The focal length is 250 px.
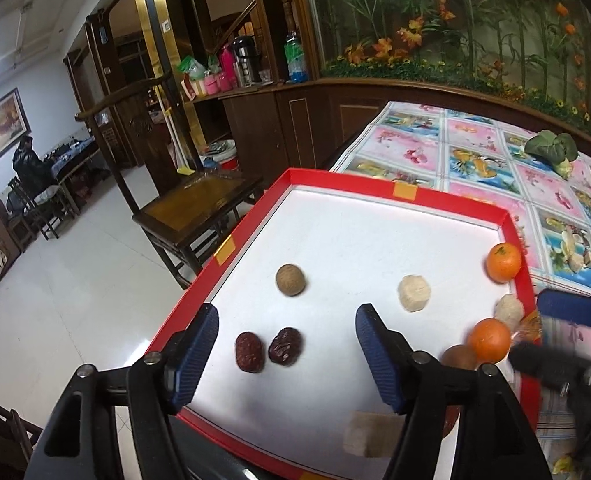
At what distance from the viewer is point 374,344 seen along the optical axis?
9.0 cm

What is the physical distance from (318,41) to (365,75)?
0.34 meters

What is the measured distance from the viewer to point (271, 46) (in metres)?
1.17

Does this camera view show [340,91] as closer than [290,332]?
No

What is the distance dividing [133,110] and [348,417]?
1122 mm

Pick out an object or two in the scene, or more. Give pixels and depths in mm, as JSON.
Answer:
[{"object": "red tray", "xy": [245, 226], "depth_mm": 228}, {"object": "brown round fruit", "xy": [290, 280], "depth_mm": 183}]

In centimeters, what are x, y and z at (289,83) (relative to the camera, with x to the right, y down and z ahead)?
(-2.7, -90.1, 126.7)

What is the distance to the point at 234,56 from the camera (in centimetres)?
140.6

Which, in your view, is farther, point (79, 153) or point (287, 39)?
point (79, 153)

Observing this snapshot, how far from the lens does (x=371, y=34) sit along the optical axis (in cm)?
96.6

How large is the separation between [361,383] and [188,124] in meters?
2.18

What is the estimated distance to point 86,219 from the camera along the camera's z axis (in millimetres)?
2169

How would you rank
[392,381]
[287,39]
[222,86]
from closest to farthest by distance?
[392,381]
[287,39]
[222,86]

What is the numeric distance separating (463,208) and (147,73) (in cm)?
488.3

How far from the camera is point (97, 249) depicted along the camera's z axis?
168.1 centimetres

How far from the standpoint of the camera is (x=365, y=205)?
266 millimetres

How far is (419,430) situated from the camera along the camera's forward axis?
0.04 m

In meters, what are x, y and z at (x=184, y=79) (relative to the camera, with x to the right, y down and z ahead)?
(-0.809, -1.184, 1.463)
